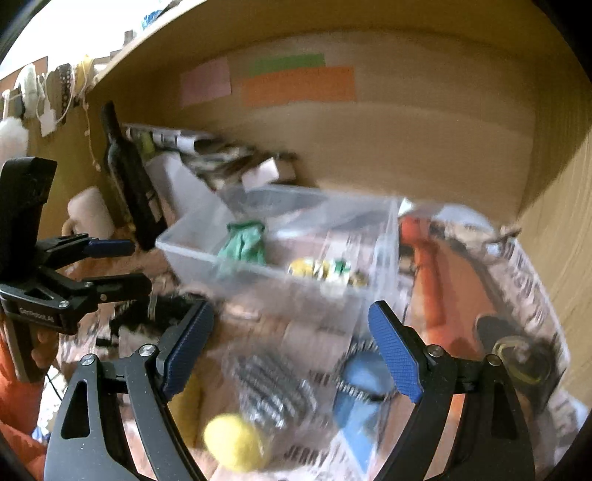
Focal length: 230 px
Operator: what is distance of point (387,213) to the camera
(in cm) Number only.
Robot: 27.8
Operator: What distance separates point (342,170) from point (439,300), in cm? Number only.
Robot: 26.3
Operator: depth from camera for point (342,170)
(in cm) Number only.
Robot: 37.6
Operator: Give me the direct distance from point (125,178) to point (235,374). (in cm) Number only.
Robot: 35.2
Operator: Which one is deeper in the image, point (235,374) or point (408,335)?
Robot: point (235,374)
Operator: So how far away from us is point (125,178) in this picture, in cm? Number only.
Robot: 30.0
Operator: Measure how far point (387,213) and point (408,335) are from each other. (in cm) Number only.
Robot: 22.7
